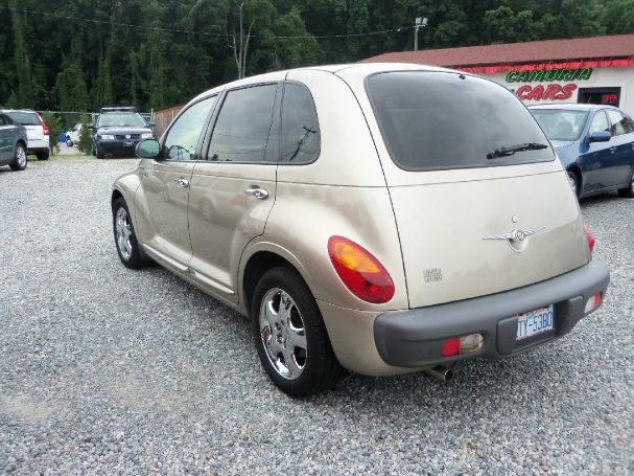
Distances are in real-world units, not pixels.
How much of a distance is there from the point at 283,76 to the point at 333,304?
1.54 metres

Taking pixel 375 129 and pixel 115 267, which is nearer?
pixel 375 129

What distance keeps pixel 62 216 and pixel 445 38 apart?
5685 centimetres

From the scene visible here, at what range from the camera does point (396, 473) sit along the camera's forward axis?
8.12 ft

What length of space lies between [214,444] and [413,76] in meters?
2.23

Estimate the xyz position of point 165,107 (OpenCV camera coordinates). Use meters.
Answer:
(-15.53, -13.38, 56.88)

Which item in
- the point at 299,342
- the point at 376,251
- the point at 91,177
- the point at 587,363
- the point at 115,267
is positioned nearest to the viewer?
the point at 376,251

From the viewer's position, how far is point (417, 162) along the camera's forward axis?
271cm

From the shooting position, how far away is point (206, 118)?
406cm

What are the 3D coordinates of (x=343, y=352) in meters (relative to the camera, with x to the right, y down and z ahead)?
(0.13, 0.55, 2.67)

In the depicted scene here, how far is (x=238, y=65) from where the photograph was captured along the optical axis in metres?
56.7

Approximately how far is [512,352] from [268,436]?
1.27 meters

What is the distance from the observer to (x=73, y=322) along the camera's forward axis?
4.29 meters

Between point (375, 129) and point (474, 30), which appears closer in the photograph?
point (375, 129)

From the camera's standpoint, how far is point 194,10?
191 feet

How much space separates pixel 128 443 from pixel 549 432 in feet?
6.86

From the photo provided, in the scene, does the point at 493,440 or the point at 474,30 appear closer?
the point at 493,440

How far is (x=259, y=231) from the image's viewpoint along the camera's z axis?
3.06 m

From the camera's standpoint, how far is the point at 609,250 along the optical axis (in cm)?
636

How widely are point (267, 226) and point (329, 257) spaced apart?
55 centimetres

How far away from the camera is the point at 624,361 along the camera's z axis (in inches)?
139

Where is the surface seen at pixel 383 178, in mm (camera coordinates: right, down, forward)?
(314, -280, 2603)

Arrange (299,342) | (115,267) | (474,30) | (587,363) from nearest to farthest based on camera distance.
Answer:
(299,342) → (587,363) → (115,267) → (474,30)
